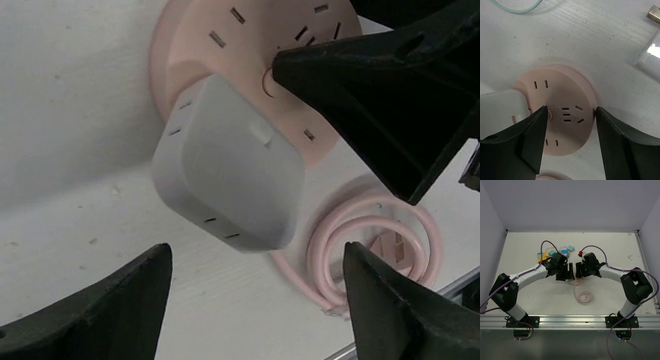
Prompt: ok so pixel 375,101 and pixel 96,148, which one is further away from the camera in this shot
A) pixel 96,148 B) pixel 375,101
Response: A) pixel 96,148

Prompt: For this image, determine the depth of the socket @ 242,15.
A) 6.5 inches B) 13.2 inches
Response: A) 6.5 inches

Prompt: What is the depth value of the plug @ 227,170?
A) 3.6 inches B) 5.9 inches
Response: B) 5.9 inches

Prompt: Where along the depth axis is pixel 168,168, counting from the camera?
A) 2.6 inches B) 5.5 inches C) 1.3 inches D) 11.4 inches
Response: B) 5.5 inches

